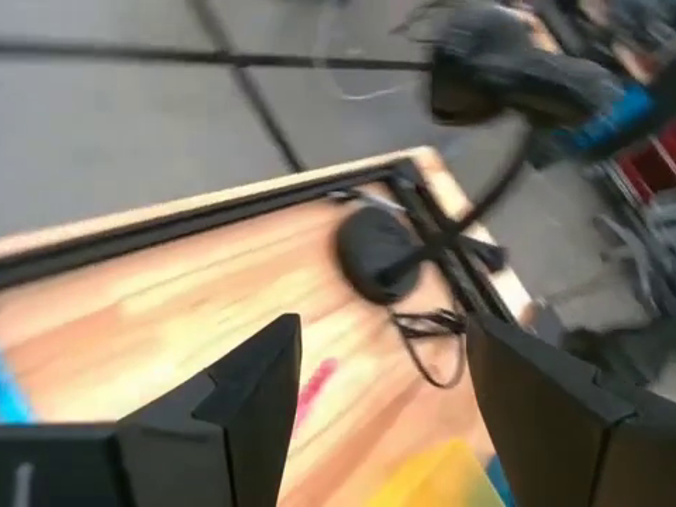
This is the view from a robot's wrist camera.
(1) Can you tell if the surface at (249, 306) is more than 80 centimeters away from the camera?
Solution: No.
